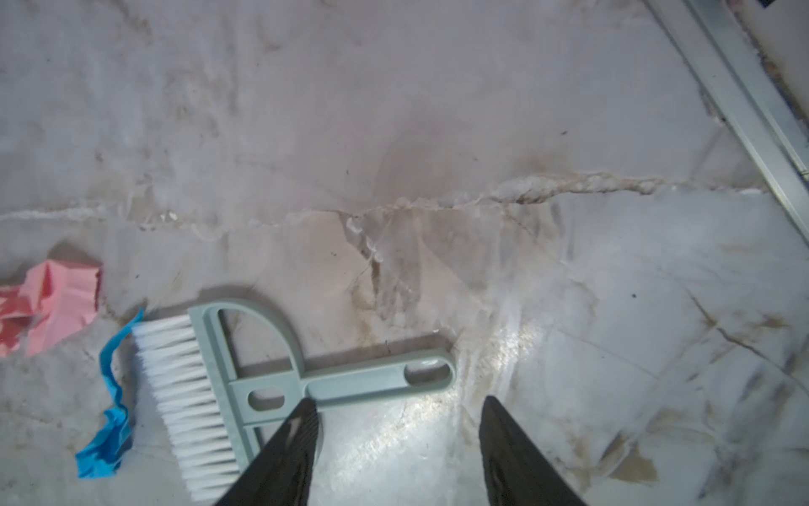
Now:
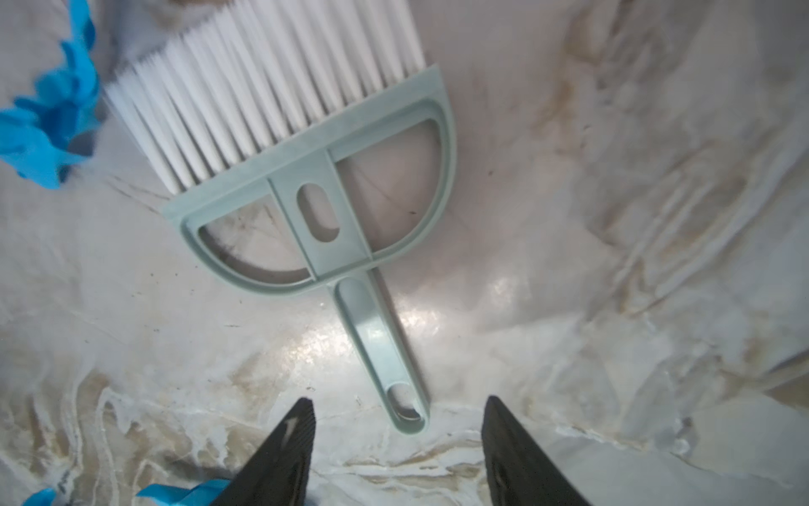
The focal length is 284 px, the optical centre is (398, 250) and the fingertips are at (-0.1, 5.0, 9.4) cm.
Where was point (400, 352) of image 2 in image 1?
out of view
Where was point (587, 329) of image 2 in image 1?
[454, 462]
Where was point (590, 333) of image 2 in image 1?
[457, 465]
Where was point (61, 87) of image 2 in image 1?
[108, 428]
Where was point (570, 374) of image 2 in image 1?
[461, 499]
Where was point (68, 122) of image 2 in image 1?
[114, 444]
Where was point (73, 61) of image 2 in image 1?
[111, 416]
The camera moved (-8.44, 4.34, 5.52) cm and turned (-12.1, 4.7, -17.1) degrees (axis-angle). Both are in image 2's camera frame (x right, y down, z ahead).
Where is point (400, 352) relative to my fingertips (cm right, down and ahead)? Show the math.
Same point in image 1: out of view, so can't triangulate
Depth by eye: about 12.1 cm
Right of the camera: about 0.1 cm
Down from the camera: about 4.0 cm
Offset = (right, down, depth) - fingertips = (0.1, 4.0, 12.1) - (-0.1, 5.0, 9.4) = (0.2, -1.0, 2.7) cm
Between the fingers? no
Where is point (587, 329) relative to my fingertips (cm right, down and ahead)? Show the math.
Same point in image 1: (454, 462)
Lens distortion: small
With the camera's turn undone = (454, 462) rotated by (12.1, -4.7, 17.1) degrees = (377, 383)
Disparity in x = 377 - 587 = -210 px
Pixels from centre = 377 - 398 = -21 px
Depth = (focal length * move right - pixels from centre * move ahead) / disparity = (284 * (-8.44) - (-21) * 5.52) / (-210) = (-2396.96 - (-115.92)) / (-210) = -2281.04 / (-210) = 10.9 cm
Right of the camera: about 7.3 cm
Down from the camera: about 2.8 cm
Offset = (right, down, depth) - fingertips = (7.3, 2.8, 10.9) - (-0.1, 5.0, 9.4) = (7.4, -2.2, 1.5) cm
Between the fingers? no
